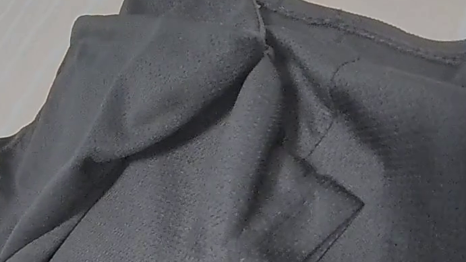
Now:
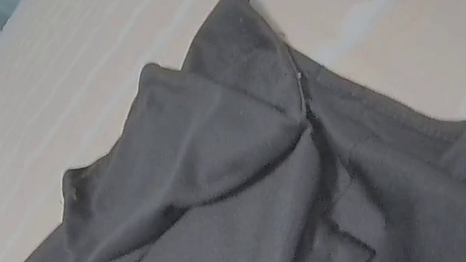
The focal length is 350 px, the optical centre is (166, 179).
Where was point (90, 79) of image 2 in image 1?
[23, 47]
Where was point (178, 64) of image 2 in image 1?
[114, 11]
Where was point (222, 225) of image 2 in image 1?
[165, 186]
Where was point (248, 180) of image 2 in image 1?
[197, 125]
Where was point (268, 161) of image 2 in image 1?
[222, 99]
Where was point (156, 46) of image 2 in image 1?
[94, 2]
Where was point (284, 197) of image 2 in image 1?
[246, 138]
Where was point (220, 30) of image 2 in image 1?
out of view
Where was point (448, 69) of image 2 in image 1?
out of view
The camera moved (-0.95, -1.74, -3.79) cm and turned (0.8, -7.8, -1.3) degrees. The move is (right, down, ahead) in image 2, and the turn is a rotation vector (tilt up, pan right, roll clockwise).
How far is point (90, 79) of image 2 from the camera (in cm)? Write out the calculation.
In image 1: (23, 47)
Lens distortion: too large to triangulate
Estimated depth ≈ 36.6 cm
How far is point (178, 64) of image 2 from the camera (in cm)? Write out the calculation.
In image 1: (114, 11)
Lens distortion: too large to triangulate
Estimated depth ≈ 25.6 cm
